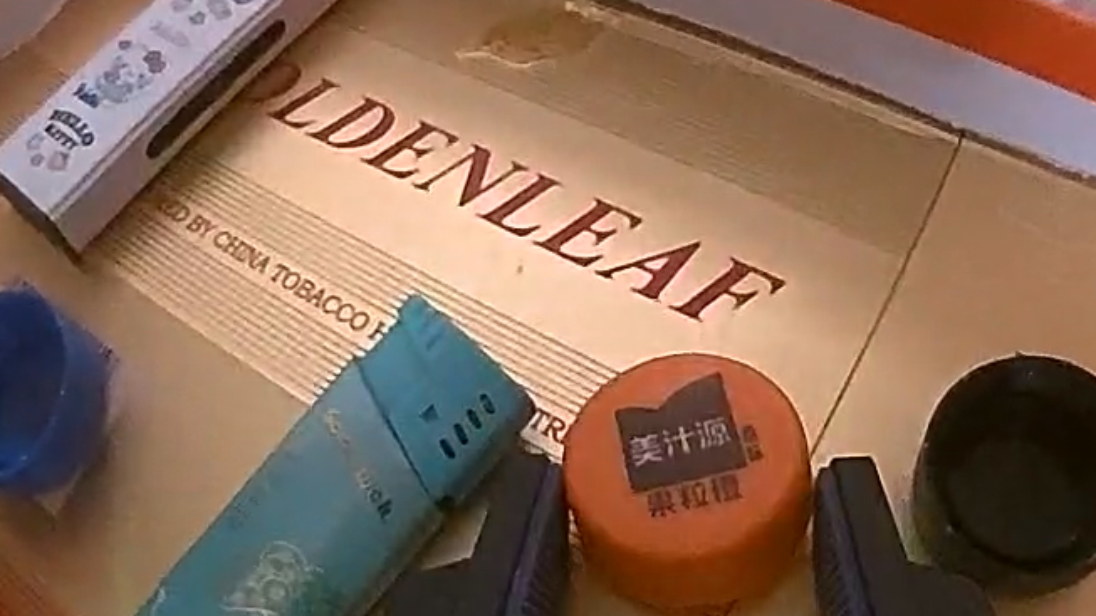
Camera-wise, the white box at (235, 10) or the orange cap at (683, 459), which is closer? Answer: the orange cap
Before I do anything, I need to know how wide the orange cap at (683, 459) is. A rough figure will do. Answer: 3 cm
